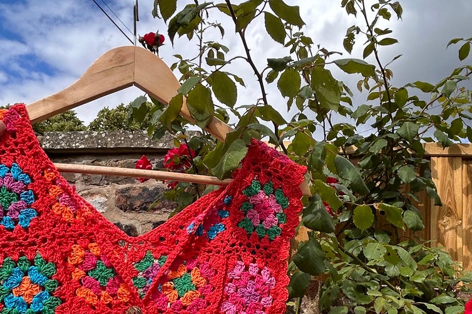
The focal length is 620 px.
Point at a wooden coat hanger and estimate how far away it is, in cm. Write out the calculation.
Position in the image: (114, 81)
Opposite edges: (76, 81), (225, 179)
Span in the image = sqrt((225 - 76)^2 + (179 - 81)^2) = 178 px
Actual span: about 18.6 cm
Depth = focal length * actual span / span in the image = 620 * 18.6 / 178 = 64.8 cm
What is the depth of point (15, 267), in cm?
60.7
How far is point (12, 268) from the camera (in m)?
0.605
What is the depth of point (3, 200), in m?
0.606
